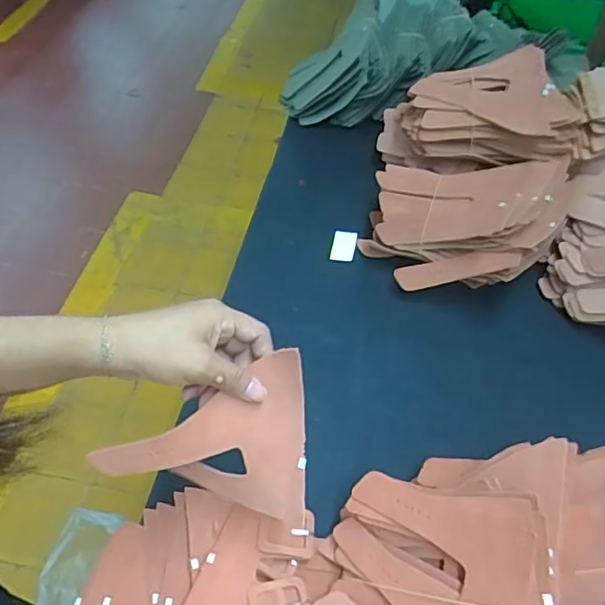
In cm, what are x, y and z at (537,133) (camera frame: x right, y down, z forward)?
(28.7, -20.6, 68.0)

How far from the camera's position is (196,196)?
192.7 cm

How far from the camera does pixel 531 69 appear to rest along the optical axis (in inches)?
28.38

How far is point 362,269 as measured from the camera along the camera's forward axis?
2.463ft

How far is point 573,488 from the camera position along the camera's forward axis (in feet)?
1.41

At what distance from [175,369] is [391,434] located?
311mm

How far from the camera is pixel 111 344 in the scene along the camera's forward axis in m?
0.37

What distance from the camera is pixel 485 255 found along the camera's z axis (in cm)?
64.8

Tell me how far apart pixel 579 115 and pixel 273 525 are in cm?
58.0

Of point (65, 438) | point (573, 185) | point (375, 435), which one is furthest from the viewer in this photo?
point (65, 438)

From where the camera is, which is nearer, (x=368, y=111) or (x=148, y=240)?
(x=368, y=111)

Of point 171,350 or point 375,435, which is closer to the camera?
point 171,350

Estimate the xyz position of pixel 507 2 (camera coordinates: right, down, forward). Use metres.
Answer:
(0.749, -1.092, 2.032)

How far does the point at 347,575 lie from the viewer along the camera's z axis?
1.580 ft

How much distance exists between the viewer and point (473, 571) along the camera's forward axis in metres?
0.42

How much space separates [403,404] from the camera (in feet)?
2.08

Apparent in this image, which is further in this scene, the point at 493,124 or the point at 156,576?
the point at 493,124

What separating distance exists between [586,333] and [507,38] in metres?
0.50

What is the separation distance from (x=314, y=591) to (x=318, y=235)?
0.45m

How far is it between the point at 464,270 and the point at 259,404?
34.4cm

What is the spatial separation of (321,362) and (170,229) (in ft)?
4.32

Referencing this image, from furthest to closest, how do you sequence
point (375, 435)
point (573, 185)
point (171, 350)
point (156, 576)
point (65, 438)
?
point (65, 438) > point (573, 185) > point (375, 435) > point (156, 576) > point (171, 350)

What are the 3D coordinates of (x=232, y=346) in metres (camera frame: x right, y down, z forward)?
(-0.054, 0.034, 0.435)
